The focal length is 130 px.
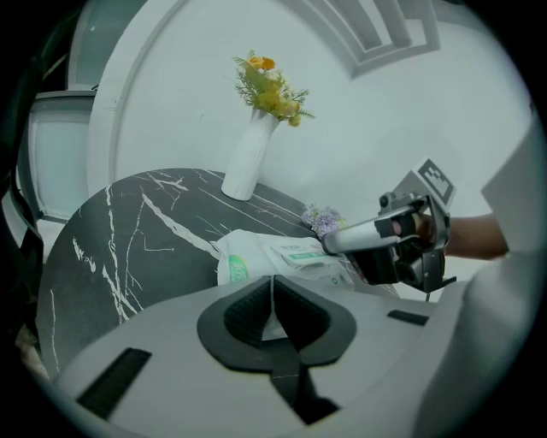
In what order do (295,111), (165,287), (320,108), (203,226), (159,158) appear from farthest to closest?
1. (320,108)
2. (159,158)
3. (295,111)
4. (203,226)
5. (165,287)

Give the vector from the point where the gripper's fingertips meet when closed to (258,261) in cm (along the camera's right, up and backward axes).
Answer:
(-2.2, 0.9, -1.3)

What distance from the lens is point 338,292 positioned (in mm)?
75

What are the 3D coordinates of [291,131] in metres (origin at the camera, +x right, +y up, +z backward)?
(0.091, 0.430, -0.579)

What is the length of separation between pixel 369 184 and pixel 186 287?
0.706 metres

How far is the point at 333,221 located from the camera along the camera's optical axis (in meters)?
0.356

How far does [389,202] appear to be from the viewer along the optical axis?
14.7 cm

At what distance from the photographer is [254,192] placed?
0.486 m

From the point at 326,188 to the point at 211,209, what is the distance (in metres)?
0.614

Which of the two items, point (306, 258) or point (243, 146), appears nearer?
point (306, 258)

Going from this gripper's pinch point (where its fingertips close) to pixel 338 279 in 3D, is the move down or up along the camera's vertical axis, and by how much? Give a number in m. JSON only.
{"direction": "down", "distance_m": 0.029}

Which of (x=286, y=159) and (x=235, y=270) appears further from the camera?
(x=286, y=159)

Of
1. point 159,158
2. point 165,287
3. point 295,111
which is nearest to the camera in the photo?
point 165,287

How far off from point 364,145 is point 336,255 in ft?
2.230

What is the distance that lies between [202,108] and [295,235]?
0.554 m

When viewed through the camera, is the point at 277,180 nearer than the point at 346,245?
No

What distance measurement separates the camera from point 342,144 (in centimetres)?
61.0

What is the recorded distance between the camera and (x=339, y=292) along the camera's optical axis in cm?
7.5

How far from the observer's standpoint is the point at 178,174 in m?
0.327

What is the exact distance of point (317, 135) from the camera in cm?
65.8

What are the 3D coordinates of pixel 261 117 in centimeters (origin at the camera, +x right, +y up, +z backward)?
(-2.9, 24.3, -27.1)

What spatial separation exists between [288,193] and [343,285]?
2.188ft

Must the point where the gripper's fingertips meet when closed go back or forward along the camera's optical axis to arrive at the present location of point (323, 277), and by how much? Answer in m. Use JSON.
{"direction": "forward", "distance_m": 0.027}

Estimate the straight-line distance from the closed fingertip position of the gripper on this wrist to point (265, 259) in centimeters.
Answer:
2.5

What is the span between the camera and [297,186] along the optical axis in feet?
2.564

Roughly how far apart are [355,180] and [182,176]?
28.11 inches

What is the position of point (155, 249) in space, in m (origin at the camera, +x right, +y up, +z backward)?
(-0.142, -0.040, -0.121)
